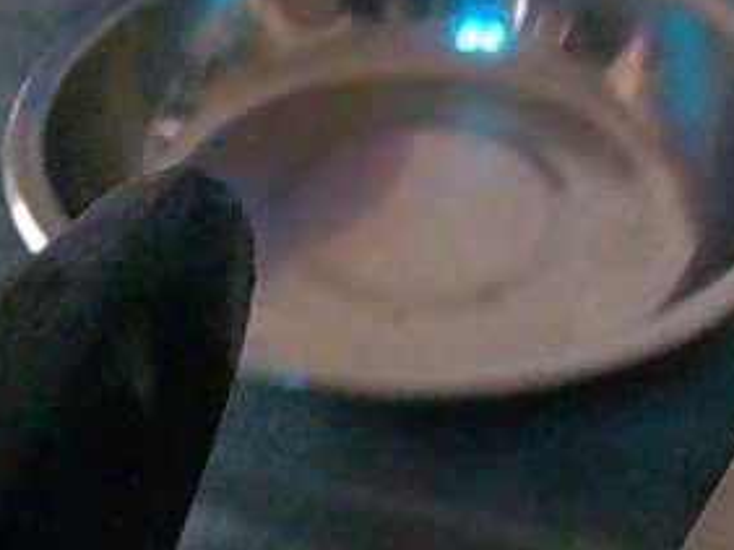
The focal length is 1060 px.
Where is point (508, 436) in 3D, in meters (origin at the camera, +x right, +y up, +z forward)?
(0.023, -0.025, 0.167)

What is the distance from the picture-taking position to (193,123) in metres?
0.220

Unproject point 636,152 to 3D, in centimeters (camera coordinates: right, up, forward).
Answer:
(5.5, 2.5, 20.9)

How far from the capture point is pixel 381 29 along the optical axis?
0.769 feet

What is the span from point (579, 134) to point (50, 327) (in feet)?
0.523

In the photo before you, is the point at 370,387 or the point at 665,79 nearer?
the point at 370,387

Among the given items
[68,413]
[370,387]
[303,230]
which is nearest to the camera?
[68,413]

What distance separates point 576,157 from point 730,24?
0.041 metres

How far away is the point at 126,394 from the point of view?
0.075 m

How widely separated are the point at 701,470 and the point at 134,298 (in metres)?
0.110

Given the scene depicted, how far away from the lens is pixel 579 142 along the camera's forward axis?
0.213 m

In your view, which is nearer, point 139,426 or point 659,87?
point 139,426

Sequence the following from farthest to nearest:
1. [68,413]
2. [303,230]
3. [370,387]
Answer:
[303,230] → [370,387] → [68,413]

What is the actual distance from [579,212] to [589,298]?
2.4cm

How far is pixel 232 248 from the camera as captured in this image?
0.095 meters

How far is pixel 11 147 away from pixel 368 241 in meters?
0.063

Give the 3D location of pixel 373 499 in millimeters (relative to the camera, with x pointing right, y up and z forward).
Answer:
(1, -33, 162)

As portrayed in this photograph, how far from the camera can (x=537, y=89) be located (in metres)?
0.225

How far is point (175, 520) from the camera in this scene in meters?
0.084

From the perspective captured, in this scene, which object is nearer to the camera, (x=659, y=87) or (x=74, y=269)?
(x=74, y=269)

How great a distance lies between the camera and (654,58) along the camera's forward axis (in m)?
0.214

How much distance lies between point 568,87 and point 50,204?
11.1cm

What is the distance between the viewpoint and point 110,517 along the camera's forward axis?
0.074 meters
